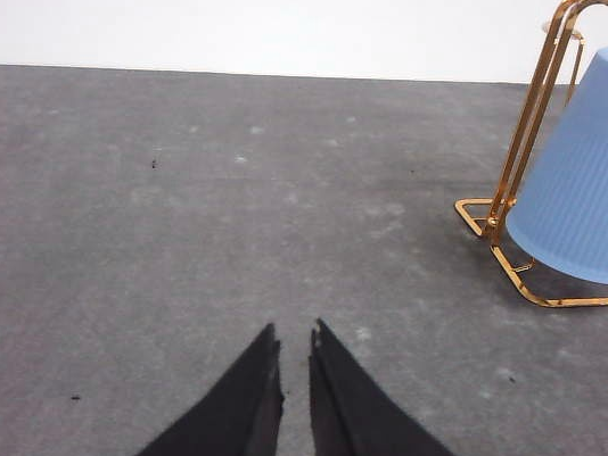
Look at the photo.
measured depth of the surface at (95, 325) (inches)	11
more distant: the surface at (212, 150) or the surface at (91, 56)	surface at (91, 56)
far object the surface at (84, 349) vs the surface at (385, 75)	surface at (385, 75)
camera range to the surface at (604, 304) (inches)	13
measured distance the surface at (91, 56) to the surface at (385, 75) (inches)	15
